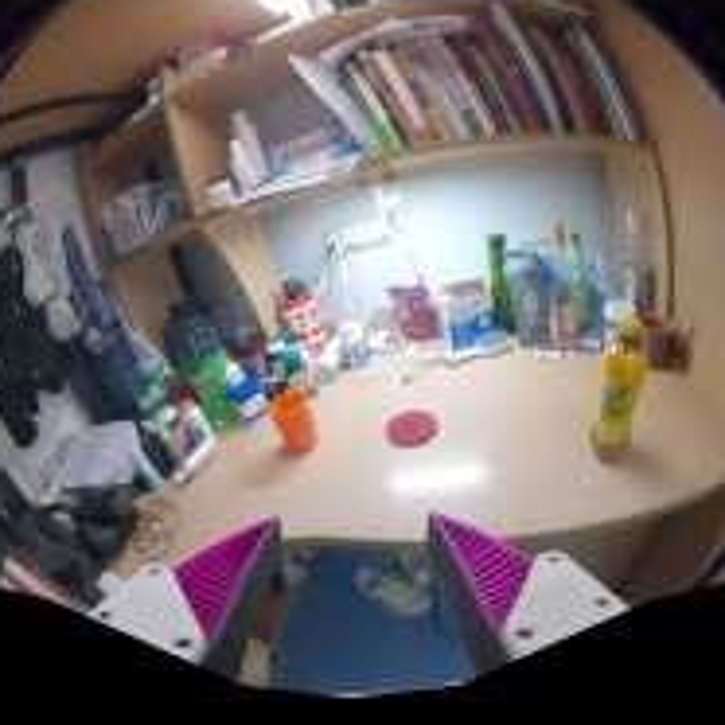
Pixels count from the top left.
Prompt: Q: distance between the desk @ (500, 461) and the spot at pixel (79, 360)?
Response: 97.0 cm.

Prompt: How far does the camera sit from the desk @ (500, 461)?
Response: 46.6 cm.

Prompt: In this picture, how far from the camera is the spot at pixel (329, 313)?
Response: 112.2 cm.

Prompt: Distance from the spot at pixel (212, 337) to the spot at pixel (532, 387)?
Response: 80.9 cm.

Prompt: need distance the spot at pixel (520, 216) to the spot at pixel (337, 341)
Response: 63.7 cm.

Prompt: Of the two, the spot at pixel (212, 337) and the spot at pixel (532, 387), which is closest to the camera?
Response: The spot at pixel (532, 387).

